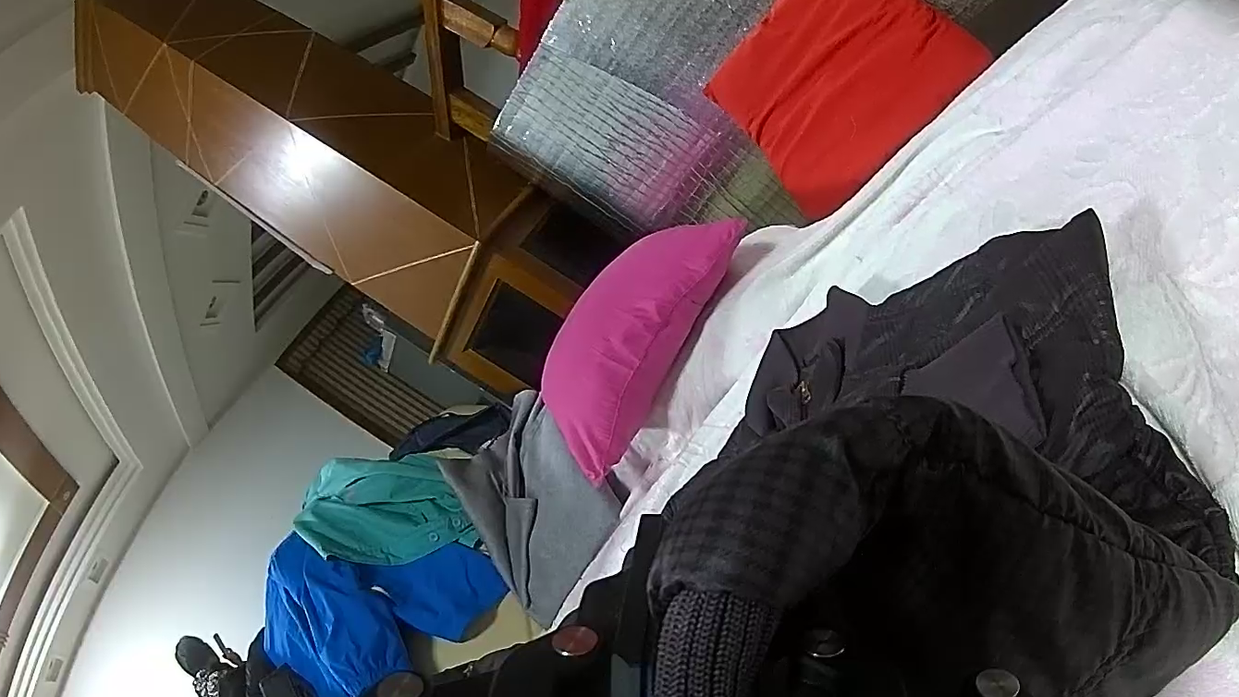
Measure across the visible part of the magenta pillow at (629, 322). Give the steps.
True size ≈ 33.0 cm
Endpoints: (566, 440), (683, 226)
Apparent size = sqrt((683 - 566)^2 + (440 - 226)^2) = 244 px
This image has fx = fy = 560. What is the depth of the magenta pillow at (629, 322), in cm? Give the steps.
Distance from the camera = focal length * true size / apparent size = 560 * 33.0 / 244 = 75.7 cm
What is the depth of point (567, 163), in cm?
107.3
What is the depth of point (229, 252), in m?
2.507
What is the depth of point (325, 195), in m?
1.019
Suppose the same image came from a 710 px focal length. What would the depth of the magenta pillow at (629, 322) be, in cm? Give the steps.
Distance from the camera = focal length * true size / apparent size = 710 * 33.0 / 244 = 96.0 cm
